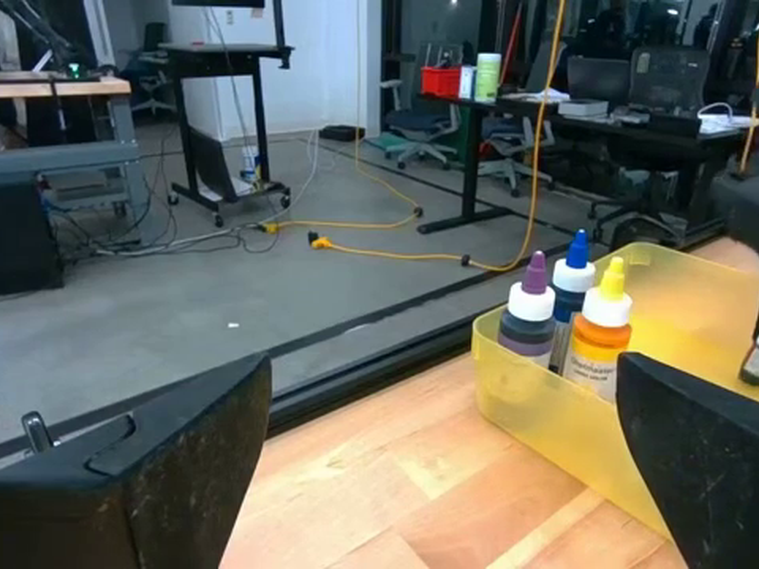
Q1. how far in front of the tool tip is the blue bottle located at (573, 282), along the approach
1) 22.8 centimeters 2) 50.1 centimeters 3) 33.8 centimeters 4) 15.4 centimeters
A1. 1

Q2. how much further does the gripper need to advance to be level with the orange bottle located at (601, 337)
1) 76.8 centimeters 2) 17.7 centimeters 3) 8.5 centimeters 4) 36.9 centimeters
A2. 2

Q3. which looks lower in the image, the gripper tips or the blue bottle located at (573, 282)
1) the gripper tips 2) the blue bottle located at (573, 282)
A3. 1

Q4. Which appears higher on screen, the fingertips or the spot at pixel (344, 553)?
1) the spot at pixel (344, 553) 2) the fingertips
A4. 2

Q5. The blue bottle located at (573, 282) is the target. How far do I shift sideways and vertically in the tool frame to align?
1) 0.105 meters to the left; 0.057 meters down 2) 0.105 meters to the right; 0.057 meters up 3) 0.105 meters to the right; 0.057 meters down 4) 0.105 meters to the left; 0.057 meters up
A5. 3

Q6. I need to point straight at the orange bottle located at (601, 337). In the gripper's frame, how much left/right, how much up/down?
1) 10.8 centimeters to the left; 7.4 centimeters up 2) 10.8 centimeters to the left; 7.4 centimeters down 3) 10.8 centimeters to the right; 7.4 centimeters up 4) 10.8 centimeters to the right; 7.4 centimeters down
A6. 4

